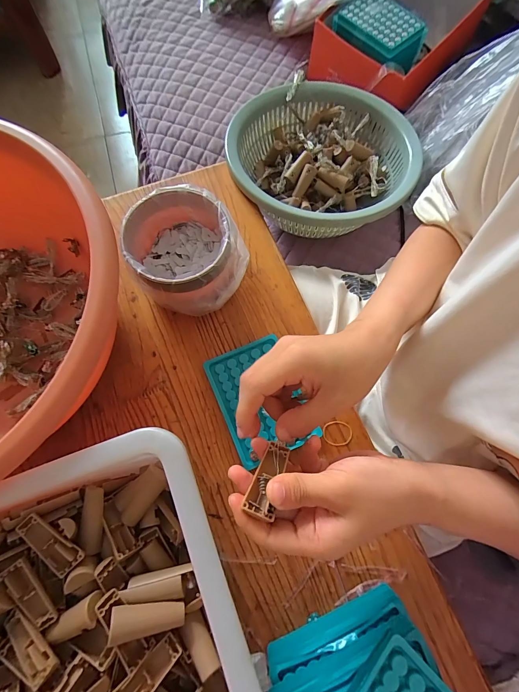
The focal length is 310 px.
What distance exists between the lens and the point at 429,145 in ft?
1.59

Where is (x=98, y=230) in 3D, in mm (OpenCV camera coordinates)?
(-141, -101, 269)

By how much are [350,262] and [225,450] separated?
361 millimetres

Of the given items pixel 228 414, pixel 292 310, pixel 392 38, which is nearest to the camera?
pixel 228 414

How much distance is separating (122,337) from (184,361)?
0.08m

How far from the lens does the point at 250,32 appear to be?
25.52 inches

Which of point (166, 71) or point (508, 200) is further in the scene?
point (166, 71)

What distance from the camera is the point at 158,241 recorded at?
0.38 meters

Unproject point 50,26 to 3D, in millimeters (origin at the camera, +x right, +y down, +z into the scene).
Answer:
(-838, -1275, 1227)

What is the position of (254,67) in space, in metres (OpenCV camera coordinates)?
(-0.010, -0.569, 0.631)

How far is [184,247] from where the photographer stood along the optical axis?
1.241ft

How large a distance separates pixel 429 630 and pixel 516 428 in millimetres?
240

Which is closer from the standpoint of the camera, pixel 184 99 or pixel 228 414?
pixel 228 414

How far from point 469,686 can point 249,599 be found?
22.0 cm

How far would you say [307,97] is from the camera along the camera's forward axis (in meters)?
0.52

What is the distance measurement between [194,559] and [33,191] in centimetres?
39.4

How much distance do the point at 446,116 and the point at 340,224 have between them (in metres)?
0.27

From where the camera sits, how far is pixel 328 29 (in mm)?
544

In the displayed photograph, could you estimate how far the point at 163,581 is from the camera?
23.4cm

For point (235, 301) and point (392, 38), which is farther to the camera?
point (392, 38)

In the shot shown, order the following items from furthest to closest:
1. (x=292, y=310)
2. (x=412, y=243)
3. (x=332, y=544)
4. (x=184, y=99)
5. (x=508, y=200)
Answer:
(x=184, y=99) > (x=292, y=310) > (x=412, y=243) > (x=508, y=200) > (x=332, y=544)

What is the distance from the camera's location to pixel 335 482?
194 mm

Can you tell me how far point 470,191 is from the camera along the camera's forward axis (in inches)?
10.32
